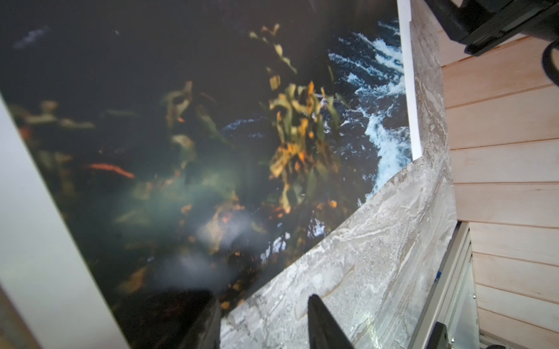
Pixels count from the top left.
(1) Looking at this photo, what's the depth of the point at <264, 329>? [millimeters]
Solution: Approximately 112 millimeters.
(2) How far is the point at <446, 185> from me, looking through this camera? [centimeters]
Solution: Approximately 34.8 centimeters.
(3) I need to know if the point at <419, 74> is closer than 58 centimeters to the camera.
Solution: Yes.
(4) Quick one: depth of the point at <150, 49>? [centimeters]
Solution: Approximately 7.8 centimeters.
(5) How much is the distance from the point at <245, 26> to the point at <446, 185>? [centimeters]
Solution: Approximately 37.2 centimeters.
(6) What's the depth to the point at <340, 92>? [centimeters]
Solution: Approximately 16.0 centimeters.
